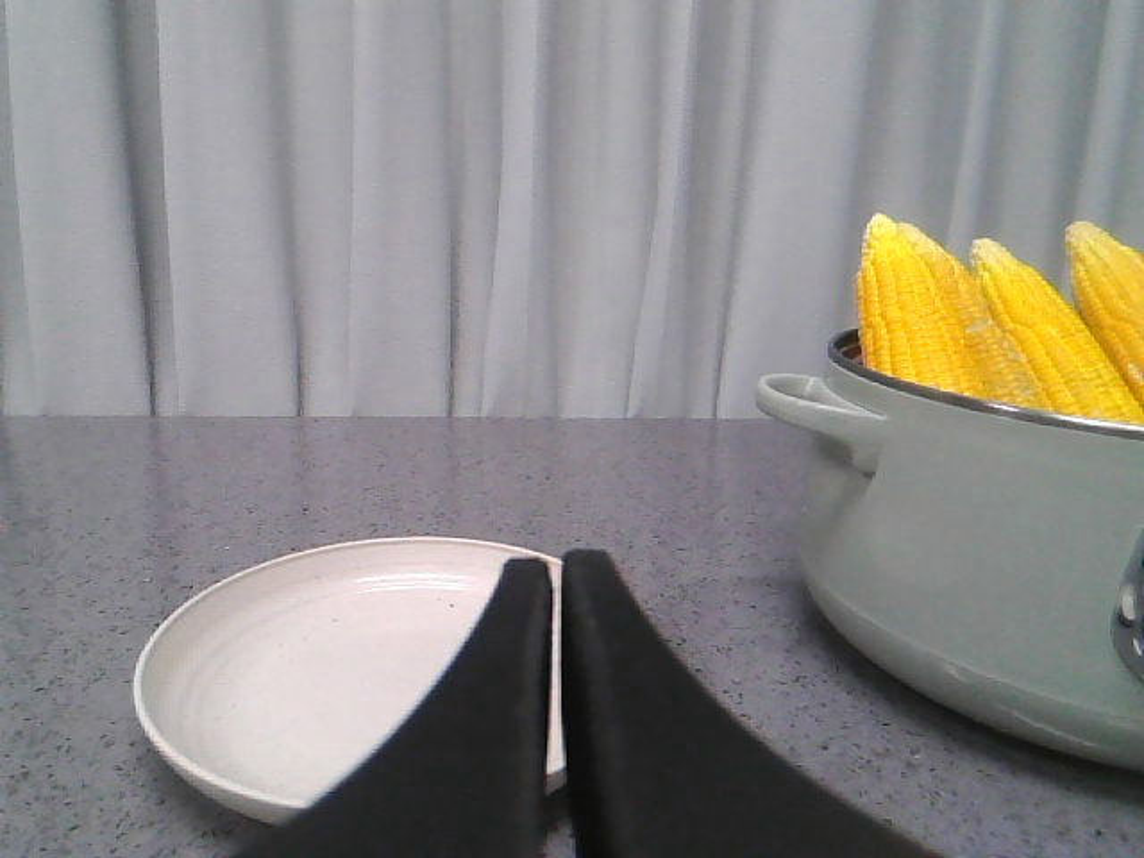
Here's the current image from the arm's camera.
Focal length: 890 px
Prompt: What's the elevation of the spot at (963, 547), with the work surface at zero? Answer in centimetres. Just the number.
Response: 8.2

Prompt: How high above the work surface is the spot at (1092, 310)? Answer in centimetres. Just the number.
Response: 15.0

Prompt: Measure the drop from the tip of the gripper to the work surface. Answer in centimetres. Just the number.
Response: 15.0

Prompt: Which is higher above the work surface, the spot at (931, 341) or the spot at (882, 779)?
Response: spot at (931, 341)

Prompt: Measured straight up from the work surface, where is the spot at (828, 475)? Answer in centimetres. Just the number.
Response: 8.7

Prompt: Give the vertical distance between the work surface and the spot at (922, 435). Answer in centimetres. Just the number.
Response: 11.7

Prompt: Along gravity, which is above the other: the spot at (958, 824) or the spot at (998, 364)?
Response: spot at (998, 364)

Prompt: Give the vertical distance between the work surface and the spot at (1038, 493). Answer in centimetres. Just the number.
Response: 10.8

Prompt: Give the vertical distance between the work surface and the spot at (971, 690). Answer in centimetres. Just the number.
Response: 2.9

